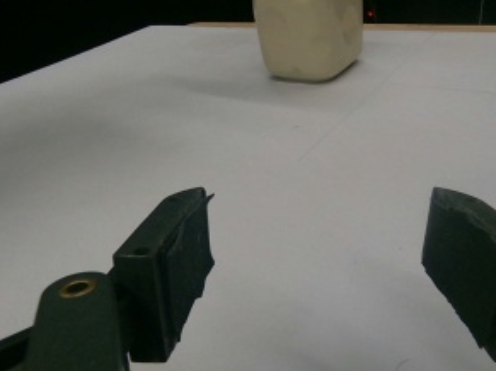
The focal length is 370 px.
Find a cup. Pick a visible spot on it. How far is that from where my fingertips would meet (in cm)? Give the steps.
Where the fingertips would meet: at (316, 225), depth ~ 11.2 cm
Cup: at (311, 38), depth ~ 31.1 cm
Ahead = object depth - fingertip depth = 31.1 - 11.2 = 19.9 cm
Right of the fingertips ~ 1.1 cm
Down from the fingertips ~ -14.6 cm
Straight-line distance = sqrt(ahead**2 + right**2 + down**2) = sqrt(19.9**2 + 1.1**2 + (-14.6)**2) = 24.7 cm
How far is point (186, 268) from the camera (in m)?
0.083
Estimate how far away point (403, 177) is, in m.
0.214
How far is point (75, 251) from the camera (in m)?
0.206
